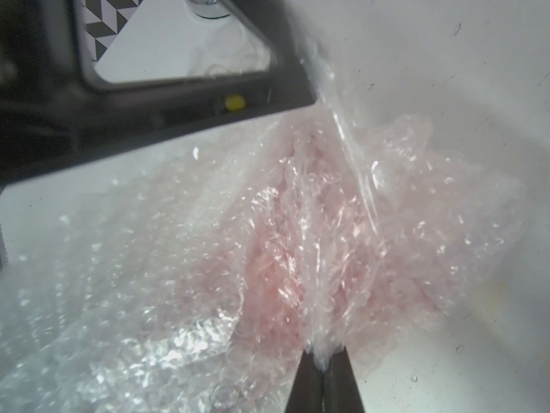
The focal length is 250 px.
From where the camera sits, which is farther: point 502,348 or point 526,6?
point 526,6

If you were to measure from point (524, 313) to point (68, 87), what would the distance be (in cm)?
19.4

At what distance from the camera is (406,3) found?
0.627 feet

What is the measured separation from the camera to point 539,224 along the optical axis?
12.1 centimetres

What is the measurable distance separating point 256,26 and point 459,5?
19.8cm

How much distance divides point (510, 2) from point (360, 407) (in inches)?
9.65

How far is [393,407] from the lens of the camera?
0.129 m

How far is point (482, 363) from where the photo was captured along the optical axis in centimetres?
11.7

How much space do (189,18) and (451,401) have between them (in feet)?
1.314

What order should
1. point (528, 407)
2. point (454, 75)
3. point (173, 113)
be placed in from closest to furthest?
point (173, 113)
point (528, 407)
point (454, 75)

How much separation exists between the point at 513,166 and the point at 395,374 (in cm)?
13.1

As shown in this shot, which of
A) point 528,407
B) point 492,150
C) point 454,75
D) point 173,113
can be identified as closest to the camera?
point 173,113

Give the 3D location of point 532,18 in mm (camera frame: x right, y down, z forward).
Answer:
(168, -115, 150)

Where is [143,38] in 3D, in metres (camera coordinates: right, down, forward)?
(-0.161, -0.194, 0.338)

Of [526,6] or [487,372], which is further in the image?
[526,6]

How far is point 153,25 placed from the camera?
1.106ft

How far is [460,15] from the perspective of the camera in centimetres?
17.1

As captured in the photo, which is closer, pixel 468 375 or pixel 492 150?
pixel 468 375

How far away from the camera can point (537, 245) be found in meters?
0.119

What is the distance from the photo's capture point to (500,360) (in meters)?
0.115

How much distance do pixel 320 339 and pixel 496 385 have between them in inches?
4.10

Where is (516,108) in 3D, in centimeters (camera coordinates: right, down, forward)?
(14.8, -5.6, 14.1)

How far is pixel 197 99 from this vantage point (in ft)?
0.227
